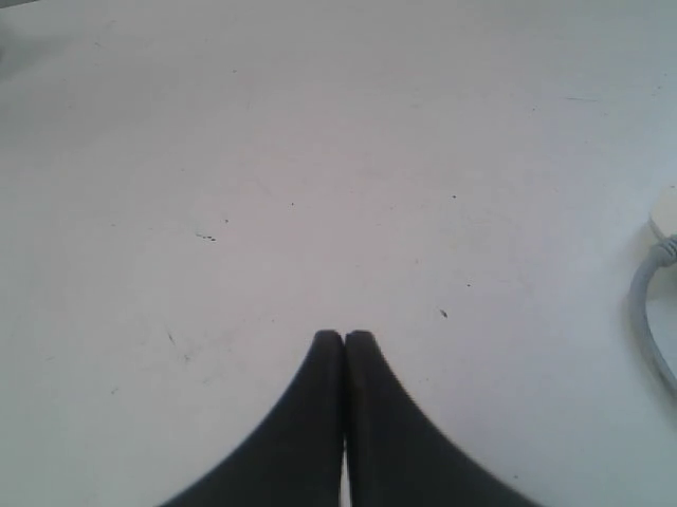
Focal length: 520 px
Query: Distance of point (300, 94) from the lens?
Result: 383mm.
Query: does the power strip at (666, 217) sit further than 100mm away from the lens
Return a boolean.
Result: True
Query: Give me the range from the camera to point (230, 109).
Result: 380mm.
